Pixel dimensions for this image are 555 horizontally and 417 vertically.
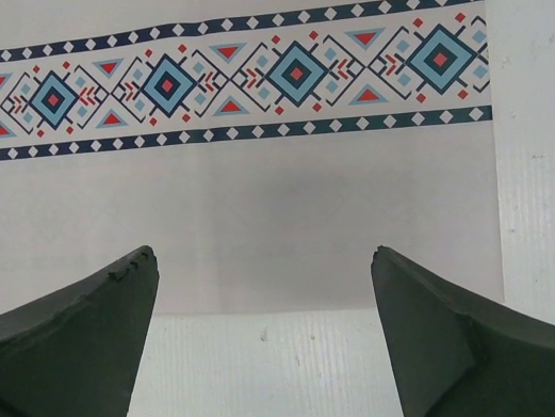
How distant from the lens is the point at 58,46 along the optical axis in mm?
318

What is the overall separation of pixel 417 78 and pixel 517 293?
6.31 inches

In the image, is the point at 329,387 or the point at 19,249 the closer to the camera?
the point at 329,387

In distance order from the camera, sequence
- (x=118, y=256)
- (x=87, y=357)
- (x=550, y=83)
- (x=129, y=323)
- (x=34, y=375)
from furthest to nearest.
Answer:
(x=118, y=256) > (x=550, y=83) > (x=129, y=323) > (x=87, y=357) > (x=34, y=375)

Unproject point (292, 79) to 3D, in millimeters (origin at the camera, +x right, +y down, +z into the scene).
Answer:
(10, -91, 294)

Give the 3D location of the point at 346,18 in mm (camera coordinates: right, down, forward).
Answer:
(48, -131, 287)

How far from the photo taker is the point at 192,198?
1.012 feet

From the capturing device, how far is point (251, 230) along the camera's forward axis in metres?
0.304

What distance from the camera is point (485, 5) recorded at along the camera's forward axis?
273 millimetres

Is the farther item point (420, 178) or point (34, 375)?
point (420, 178)

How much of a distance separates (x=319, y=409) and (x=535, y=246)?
0.188 m

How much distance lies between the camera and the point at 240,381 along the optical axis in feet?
1.020

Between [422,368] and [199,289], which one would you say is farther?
[199,289]

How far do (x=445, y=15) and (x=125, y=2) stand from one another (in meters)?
0.231

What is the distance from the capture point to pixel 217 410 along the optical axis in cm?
31.5

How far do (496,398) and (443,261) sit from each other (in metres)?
0.228

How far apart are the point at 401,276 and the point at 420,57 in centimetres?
21.1

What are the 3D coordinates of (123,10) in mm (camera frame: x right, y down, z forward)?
(-117, -150, 309)

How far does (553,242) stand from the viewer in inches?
10.88

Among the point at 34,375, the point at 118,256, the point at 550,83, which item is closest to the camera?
the point at 34,375

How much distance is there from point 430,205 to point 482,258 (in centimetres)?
5.0

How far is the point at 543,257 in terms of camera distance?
10.93 inches

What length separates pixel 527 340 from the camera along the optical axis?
6.9 cm
